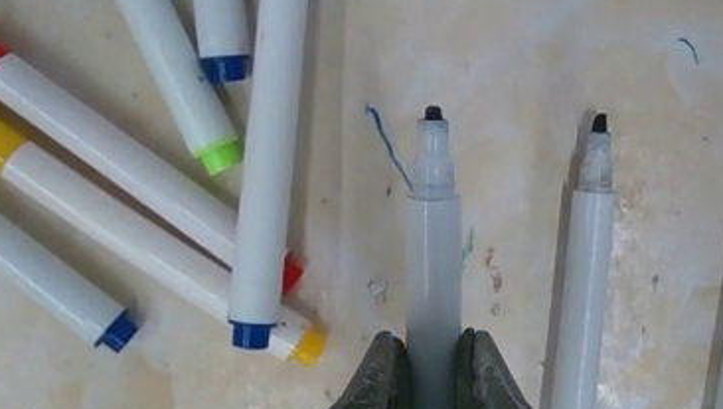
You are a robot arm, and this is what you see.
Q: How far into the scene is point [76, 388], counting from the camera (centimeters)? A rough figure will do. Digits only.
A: 19
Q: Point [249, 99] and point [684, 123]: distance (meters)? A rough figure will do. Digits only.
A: 0.09
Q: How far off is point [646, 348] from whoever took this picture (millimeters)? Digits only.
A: 183
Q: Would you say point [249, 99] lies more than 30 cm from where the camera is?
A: no
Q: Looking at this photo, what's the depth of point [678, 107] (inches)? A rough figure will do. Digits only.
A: 7
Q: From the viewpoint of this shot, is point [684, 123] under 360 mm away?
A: yes
